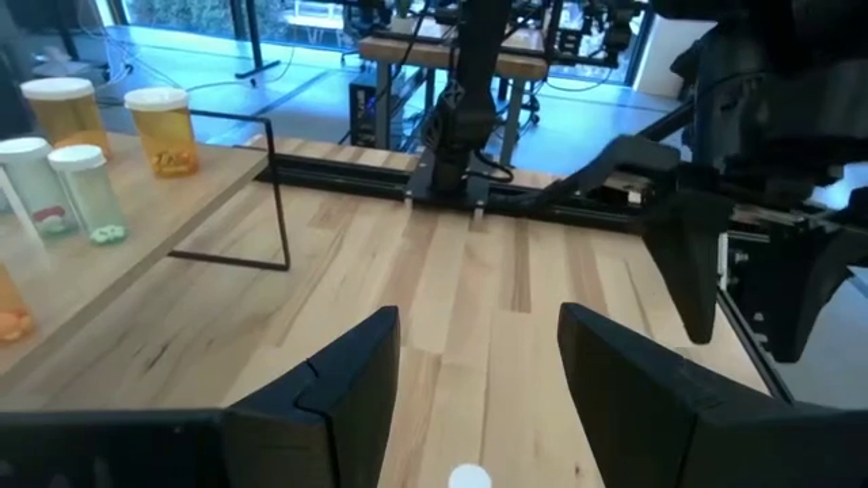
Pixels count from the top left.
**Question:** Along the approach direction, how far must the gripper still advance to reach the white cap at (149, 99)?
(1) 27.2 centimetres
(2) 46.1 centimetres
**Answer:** (1) 27.2 centimetres

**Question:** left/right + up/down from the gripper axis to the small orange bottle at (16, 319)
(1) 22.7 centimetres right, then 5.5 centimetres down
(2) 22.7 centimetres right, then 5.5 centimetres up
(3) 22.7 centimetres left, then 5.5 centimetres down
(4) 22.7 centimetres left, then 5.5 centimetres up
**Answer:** (3) 22.7 centimetres left, then 5.5 centimetres down

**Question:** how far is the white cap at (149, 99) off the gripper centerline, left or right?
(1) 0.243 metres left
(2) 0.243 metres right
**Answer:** (1) 0.243 metres left

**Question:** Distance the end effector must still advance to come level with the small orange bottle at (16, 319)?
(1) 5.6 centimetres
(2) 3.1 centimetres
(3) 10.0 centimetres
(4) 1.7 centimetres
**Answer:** (3) 10.0 centimetres

